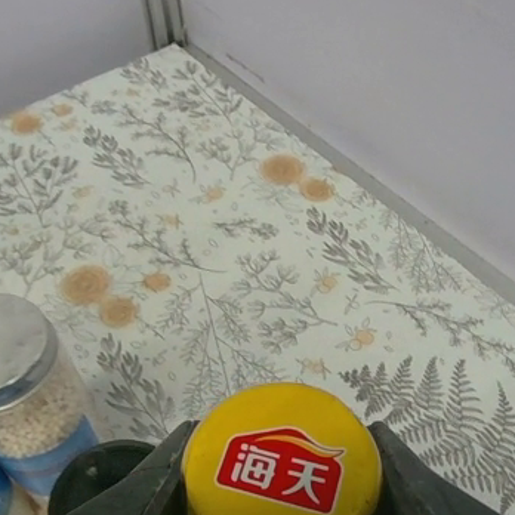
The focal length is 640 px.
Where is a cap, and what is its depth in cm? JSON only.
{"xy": [280, 455], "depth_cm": 10.3}
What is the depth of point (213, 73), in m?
0.658
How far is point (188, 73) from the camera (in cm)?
65.8
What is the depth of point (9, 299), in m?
0.298
